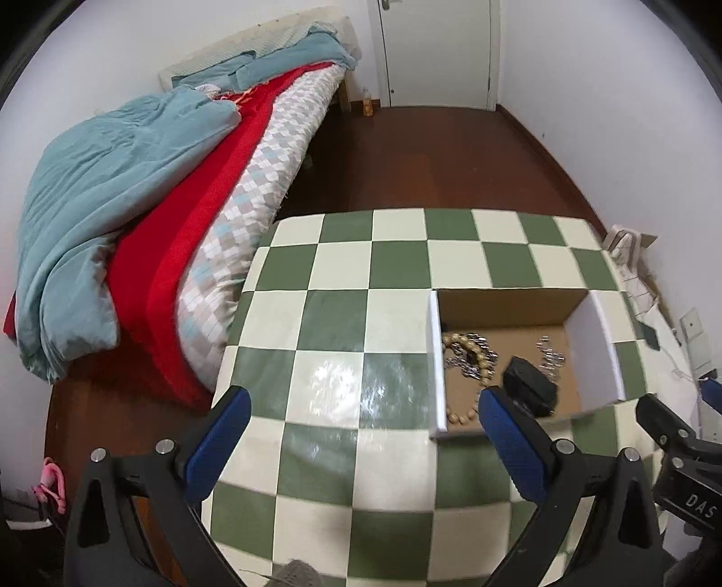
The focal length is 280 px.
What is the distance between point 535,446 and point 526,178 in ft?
4.870

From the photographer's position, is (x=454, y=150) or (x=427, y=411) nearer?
(x=427, y=411)

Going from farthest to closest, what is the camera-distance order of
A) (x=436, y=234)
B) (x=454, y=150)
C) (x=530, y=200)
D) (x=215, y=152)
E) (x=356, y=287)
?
1. (x=454, y=150)
2. (x=530, y=200)
3. (x=215, y=152)
4. (x=436, y=234)
5. (x=356, y=287)

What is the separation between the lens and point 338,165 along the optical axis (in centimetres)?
129.1

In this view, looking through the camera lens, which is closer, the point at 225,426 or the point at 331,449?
the point at 225,426

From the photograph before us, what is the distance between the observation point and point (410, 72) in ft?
4.815

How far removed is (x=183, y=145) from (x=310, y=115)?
459mm

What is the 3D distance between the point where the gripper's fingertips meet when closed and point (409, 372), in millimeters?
149

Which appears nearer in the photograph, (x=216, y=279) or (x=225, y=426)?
(x=225, y=426)

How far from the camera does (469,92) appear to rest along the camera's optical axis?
1.543 meters

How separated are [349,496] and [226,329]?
26.0cm

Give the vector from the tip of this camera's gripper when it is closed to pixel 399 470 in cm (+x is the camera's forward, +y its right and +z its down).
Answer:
(8.9, 3.3, 11.4)

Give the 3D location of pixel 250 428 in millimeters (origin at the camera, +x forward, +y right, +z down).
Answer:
(252, -118, 127)

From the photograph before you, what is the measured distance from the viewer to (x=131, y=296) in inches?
12.09

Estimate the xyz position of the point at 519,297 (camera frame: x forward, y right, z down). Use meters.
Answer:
(0.232, 0.147, -0.008)

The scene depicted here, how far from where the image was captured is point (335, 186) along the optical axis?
46.81 inches

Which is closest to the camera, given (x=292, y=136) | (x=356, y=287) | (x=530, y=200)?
(x=356, y=287)

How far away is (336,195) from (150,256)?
3.052 feet

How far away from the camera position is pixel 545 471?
5.7cm

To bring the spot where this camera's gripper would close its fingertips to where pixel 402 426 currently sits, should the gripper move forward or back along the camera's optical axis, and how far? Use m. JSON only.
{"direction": "forward", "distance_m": 0.110}

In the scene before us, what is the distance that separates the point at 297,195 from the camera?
1185 mm

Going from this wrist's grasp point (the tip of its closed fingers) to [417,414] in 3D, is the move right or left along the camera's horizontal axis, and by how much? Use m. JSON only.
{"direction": "right", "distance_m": 0.052}

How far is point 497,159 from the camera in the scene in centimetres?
122.5

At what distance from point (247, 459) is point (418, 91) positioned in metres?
2.315

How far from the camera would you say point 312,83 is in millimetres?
899

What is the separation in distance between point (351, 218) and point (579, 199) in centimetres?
124.1

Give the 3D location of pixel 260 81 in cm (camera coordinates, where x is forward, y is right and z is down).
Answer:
(110.5, -58.5, -127.5)
